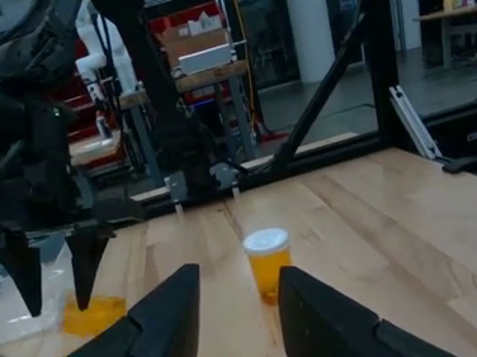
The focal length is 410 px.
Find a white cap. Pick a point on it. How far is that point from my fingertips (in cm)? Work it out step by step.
Where the fingertips would meet: at (248, 288), depth ~ 11.0 cm
White cap: at (267, 242), depth ~ 40.0 cm
Ahead = object depth - fingertip depth = 40.0 - 11.0 = 29.0 cm
Right of the fingertips ~ 4.5 cm
Down from the fingertips ~ 0.6 cm
Total distance = sqrt(ahead**2 + right**2 + down**2) = sqrt(29.0**2 + 4.5**2 + 0.6**2) = 29.4 cm
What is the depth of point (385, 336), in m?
0.067
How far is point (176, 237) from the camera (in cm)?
65.3
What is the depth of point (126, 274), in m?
0.577
